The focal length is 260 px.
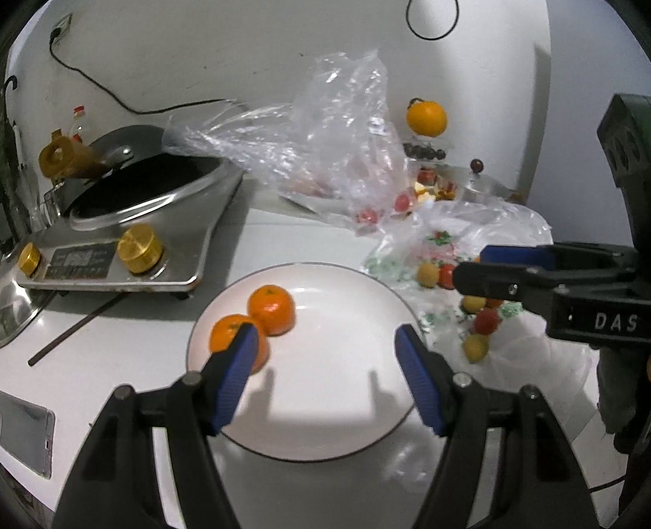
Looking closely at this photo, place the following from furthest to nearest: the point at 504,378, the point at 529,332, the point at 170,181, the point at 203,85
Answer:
the point at 203,85 > the point at 170,181 > the point at 529,332 > the point at 504,378

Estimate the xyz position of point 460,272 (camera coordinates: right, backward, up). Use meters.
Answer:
(0.076, -0.129, -0.004)

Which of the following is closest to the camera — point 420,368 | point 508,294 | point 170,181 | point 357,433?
point 420,368

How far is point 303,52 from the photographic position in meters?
0.441

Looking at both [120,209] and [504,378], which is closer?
[504,378]

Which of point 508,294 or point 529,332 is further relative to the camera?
point 529,332

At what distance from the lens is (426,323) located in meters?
0.230

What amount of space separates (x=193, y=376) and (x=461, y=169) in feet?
1.746

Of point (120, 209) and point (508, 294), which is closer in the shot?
point (508, 294)

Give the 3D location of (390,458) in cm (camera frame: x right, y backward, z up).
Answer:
(4.3, -12.9, -12.8)

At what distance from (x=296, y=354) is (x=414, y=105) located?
1.877 ft

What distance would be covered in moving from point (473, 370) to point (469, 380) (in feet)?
0.507

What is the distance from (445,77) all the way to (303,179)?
56.0 centimetres

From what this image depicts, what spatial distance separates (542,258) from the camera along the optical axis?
122mm

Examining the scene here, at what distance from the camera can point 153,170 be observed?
0.289m

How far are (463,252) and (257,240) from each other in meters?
0.275

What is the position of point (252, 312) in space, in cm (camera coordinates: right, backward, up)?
(-5.7, -19.3, -3.8)

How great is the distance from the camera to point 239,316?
174mm

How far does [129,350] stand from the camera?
7.17 inches

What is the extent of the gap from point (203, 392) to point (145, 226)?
0.166 meters

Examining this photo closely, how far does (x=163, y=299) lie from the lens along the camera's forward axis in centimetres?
24.0

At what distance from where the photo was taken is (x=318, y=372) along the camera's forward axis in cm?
18.1

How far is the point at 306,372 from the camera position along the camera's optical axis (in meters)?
0.181
